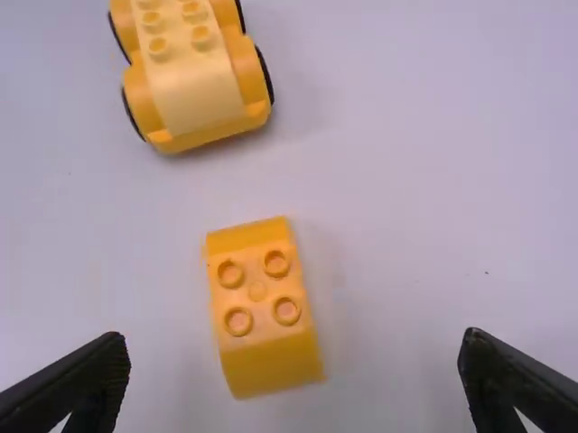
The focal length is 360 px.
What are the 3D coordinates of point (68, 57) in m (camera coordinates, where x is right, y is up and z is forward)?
(-0.122, 0.090, 0.193)

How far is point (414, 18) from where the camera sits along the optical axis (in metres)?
0.19

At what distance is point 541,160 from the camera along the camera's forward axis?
15.5 cm

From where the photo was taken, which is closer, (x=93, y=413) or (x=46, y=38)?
(x=93, y=413)

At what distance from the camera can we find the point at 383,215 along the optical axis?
0.491 feet

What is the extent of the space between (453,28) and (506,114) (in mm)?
58

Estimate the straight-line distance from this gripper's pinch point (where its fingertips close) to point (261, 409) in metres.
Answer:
0.05

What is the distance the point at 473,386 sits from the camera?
0.09 m

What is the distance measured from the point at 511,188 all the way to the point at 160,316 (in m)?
0.16

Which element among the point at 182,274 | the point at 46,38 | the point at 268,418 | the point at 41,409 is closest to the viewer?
the point at 41,409

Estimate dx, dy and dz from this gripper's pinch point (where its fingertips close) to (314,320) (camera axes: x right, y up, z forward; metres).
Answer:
(0.009, -0.003, 0.041)

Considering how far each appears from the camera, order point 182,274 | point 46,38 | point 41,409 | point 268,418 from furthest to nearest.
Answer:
point 46,38
point 182,274
point 268,418
point 41,409

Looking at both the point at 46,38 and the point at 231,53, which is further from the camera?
the point at 46,38

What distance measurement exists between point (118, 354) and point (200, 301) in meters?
0.05

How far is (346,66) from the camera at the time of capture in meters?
0.18

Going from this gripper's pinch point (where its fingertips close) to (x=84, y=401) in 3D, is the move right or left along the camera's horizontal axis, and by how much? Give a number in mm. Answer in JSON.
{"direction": "left", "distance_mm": 47}

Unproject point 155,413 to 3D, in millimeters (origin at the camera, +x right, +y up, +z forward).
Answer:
(-48, -70, 127)

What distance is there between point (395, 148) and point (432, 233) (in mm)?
42

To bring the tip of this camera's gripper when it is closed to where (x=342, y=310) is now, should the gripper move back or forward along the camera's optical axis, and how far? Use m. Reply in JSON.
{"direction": "forward", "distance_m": 0.041}

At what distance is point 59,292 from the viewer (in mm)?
145

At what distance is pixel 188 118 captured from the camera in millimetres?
142

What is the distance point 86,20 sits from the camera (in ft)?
0.66

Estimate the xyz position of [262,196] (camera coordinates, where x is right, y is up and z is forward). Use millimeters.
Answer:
(-12, 11, 156)

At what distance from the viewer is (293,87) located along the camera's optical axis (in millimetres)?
177

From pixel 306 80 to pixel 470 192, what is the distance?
9.4cm

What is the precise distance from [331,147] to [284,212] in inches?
1.52
